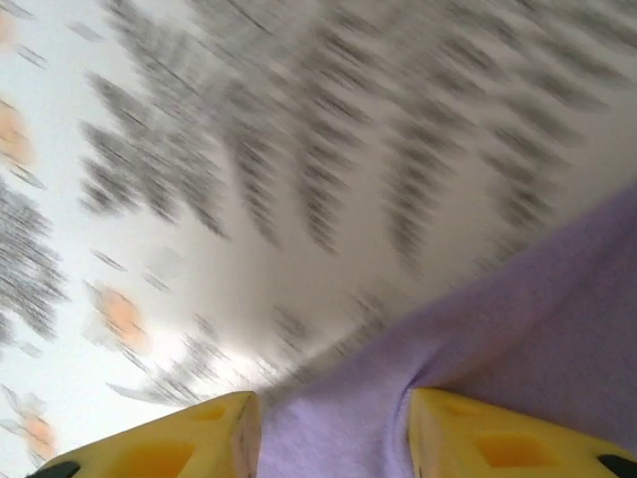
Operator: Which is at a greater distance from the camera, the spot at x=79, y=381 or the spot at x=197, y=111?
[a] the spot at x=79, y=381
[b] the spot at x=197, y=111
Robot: a
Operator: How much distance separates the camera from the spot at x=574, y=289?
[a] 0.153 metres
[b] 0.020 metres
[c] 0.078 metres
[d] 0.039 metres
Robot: c
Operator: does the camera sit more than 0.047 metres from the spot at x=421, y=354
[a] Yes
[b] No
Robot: a
